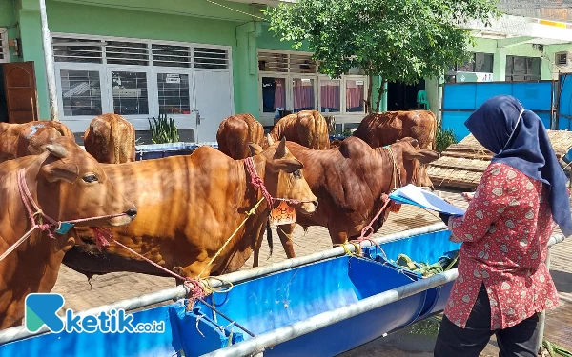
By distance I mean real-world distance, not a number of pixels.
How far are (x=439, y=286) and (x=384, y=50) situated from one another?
5.99 m

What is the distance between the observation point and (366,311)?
2.77 m

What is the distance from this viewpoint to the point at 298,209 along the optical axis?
13.0 ft

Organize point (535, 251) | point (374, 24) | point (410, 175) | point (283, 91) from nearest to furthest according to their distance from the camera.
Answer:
point (535, 251) → point (410, 175) → point (374, 24) → point (283, 91)

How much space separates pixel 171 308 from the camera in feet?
9.32

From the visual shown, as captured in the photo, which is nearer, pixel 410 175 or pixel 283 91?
pixel 410 175

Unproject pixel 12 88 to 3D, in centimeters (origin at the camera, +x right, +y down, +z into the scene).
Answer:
(-480, -159, 888)

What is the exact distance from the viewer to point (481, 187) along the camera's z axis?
2170 mm

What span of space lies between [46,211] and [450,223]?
200 centimetres

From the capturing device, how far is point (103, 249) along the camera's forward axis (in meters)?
3.24

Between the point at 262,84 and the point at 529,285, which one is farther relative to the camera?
the point at 262,84

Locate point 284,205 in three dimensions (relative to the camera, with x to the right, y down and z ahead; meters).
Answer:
(-0.01, 0.20, 3.87)

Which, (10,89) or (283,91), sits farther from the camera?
(283,91)

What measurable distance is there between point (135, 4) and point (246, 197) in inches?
308

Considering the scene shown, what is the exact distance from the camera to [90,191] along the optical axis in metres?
2.63

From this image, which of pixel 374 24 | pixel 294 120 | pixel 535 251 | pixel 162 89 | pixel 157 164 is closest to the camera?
pixel 535 251

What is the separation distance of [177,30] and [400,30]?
199 inches

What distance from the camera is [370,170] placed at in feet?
15.2

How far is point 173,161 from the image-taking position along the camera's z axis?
11.7ft

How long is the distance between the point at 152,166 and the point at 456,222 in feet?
6.92

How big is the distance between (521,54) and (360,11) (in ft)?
44.6

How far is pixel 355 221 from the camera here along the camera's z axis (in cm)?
466

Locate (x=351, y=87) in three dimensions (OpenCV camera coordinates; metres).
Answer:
(1.97, -2.76, 15.27)
